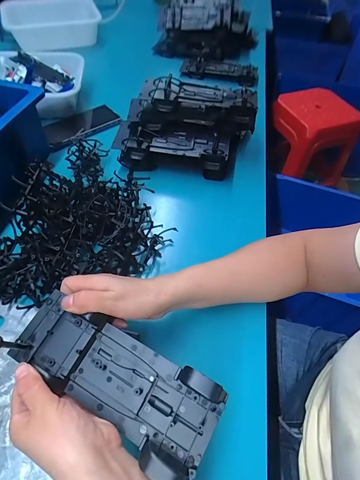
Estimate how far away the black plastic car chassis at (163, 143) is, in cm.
48.6
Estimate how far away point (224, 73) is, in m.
0.701
